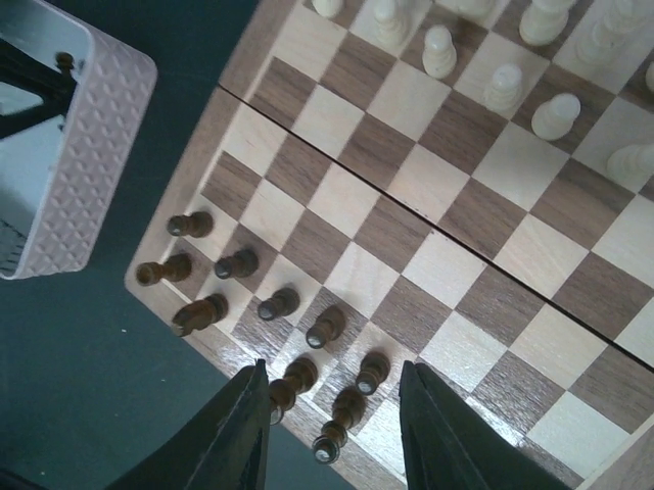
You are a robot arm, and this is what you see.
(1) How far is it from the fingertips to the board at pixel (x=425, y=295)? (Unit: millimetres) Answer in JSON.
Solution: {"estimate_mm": 115}
